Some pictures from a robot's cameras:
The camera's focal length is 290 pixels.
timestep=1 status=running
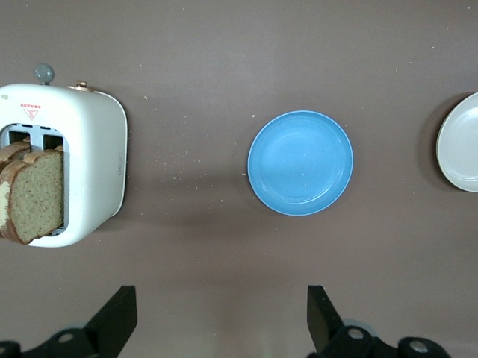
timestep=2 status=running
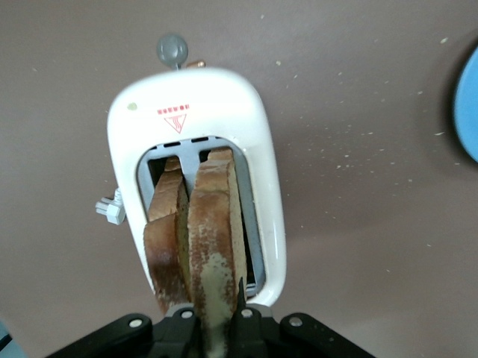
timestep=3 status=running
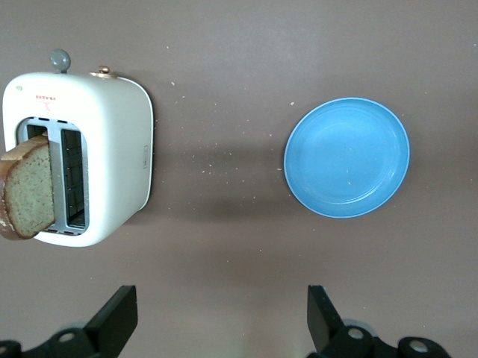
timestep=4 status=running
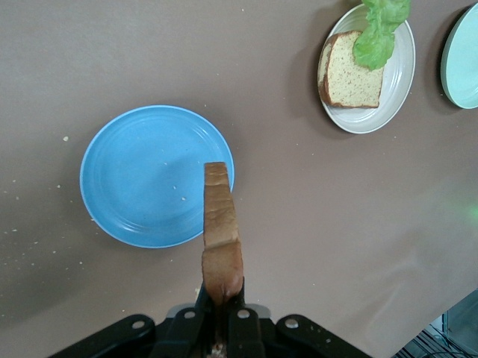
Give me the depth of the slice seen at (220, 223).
Approximately 0.152 metres.
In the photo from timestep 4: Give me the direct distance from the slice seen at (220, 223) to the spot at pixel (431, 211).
Estimated: 0.710 metres.
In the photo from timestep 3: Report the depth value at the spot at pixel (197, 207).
Maybe 0.533 metres.
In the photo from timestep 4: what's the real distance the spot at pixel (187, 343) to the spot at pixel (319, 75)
The distance is about 0.410 metres.
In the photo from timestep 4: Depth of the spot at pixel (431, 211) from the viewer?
I'd estimate 0.686 metres.
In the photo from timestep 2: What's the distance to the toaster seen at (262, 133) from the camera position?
I'd estimate 0.220 metres.
